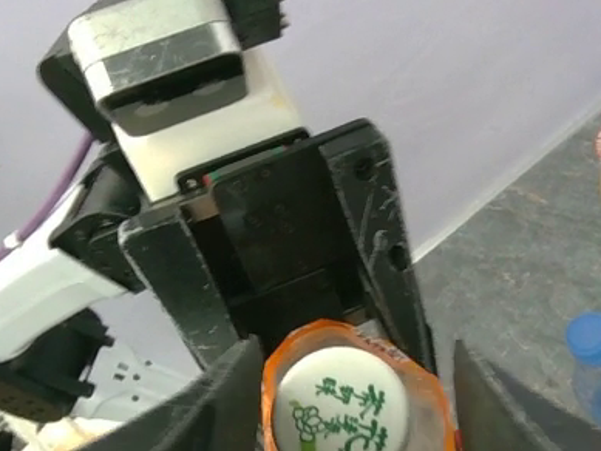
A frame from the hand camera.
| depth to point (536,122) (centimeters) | 86 |
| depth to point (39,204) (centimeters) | 74 |
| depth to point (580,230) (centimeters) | 69 |
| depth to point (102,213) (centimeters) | 32 |
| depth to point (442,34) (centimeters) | 76 |
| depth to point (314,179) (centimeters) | 21 |
